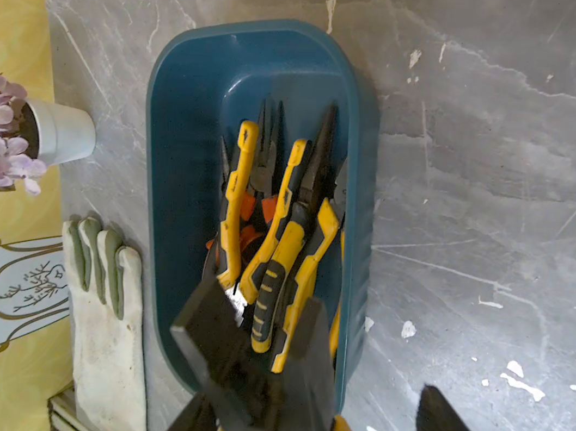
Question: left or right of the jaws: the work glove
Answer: left

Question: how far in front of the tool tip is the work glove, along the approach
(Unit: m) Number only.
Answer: 0.279

